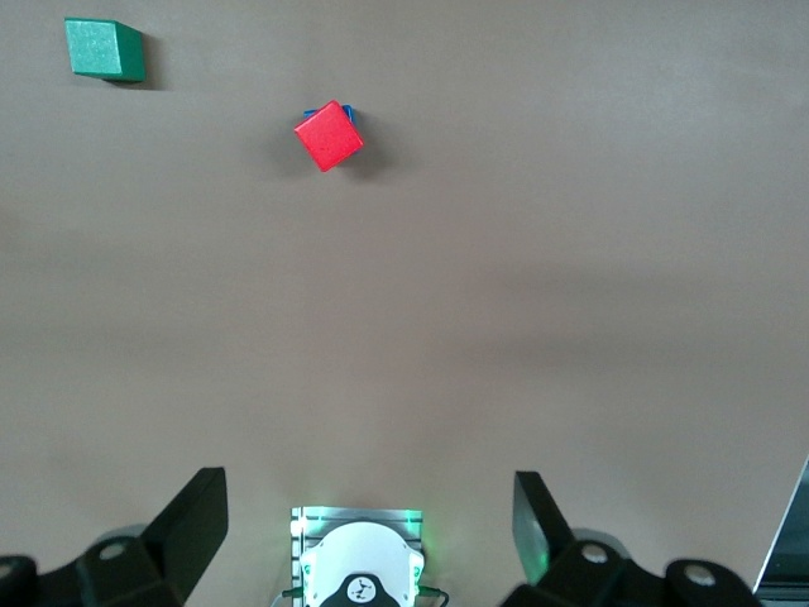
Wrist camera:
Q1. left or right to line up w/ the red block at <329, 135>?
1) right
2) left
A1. 2

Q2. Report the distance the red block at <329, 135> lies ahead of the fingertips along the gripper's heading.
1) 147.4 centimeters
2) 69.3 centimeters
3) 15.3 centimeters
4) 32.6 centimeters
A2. 4

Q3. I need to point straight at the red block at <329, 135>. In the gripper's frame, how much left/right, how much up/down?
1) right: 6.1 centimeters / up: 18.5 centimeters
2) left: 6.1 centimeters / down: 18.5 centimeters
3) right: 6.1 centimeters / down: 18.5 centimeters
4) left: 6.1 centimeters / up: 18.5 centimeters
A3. 4

